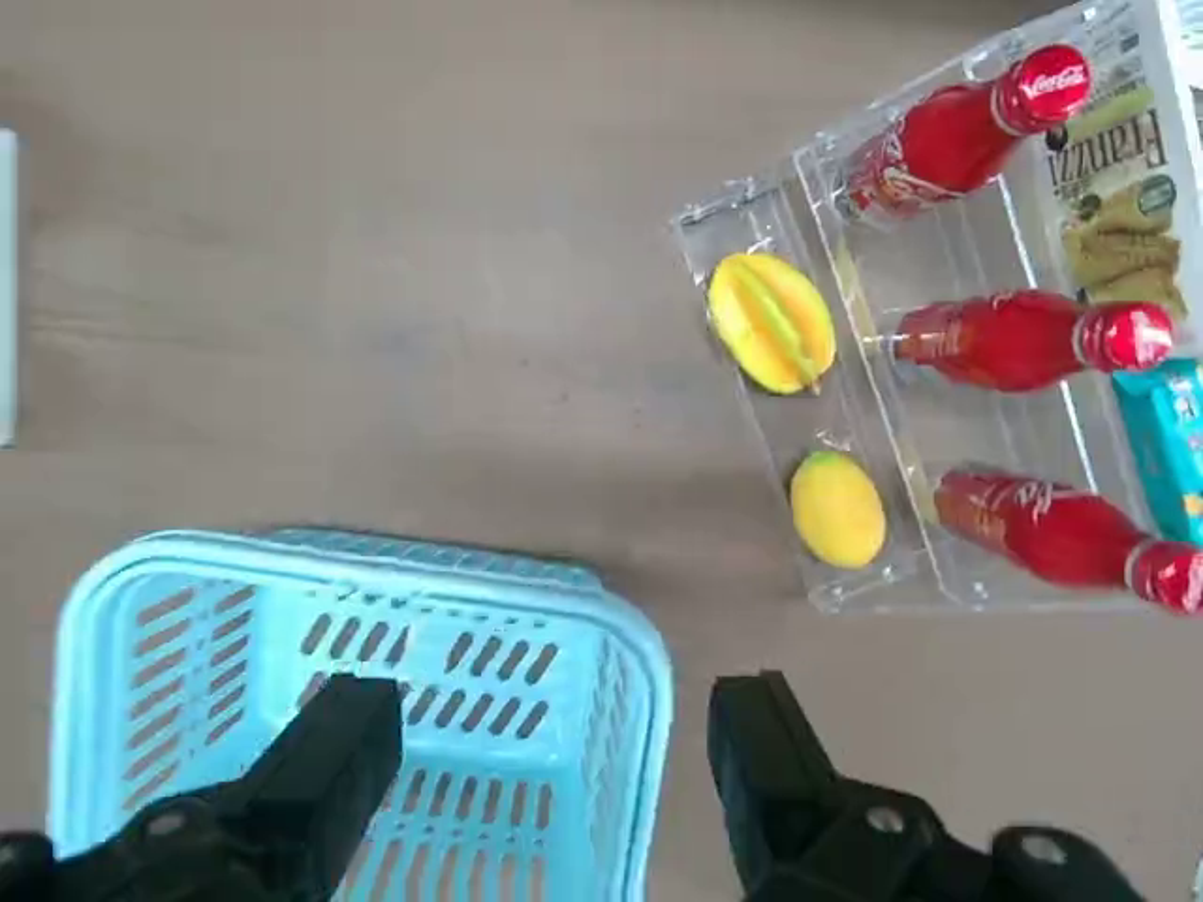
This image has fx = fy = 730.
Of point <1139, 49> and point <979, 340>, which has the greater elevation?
point <1139, 49>

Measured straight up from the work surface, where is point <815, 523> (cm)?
5.7 cm

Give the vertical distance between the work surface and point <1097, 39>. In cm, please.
20.5 cm

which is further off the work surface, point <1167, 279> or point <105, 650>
point <1167, 279>

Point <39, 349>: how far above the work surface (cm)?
0.0 cm

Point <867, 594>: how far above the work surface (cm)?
0.0 cm

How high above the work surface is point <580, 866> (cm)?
11.8 cm

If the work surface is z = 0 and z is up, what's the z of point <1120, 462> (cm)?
16.5 cm

